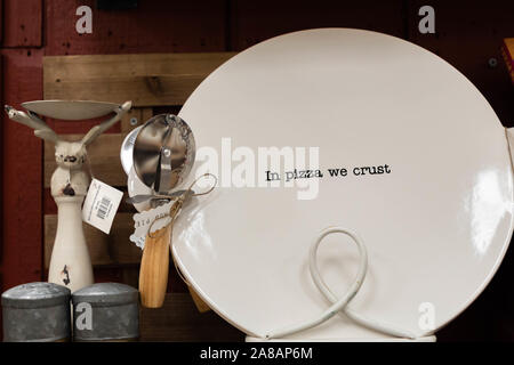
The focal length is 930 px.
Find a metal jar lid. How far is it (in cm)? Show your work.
Position in the image: (106, 294)
Edges: (72, 295), (138, 293)
Apparent span = √((138 − 72)² + (295 − 293)²) = 66 px
Physical span ≈ 7.3 cm
Distance from the camera = focal length × physical span / apparent span = 930 × 7.3 / 66 = 102.9 cm
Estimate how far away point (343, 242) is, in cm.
107.1
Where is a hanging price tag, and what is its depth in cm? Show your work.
Position in the image: (101, 205)
Edges: (98, 228), (103, 183)
Apparent span = √((103 − 98)² + (228 − 183)²) = 45 px
Physical span ≈ 5.6 cm
Distance from the camera = focal length × physical span / apparent span = 930 × 5.6 / 45 = 115.7 cm
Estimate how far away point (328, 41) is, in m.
1.14
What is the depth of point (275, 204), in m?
1.09
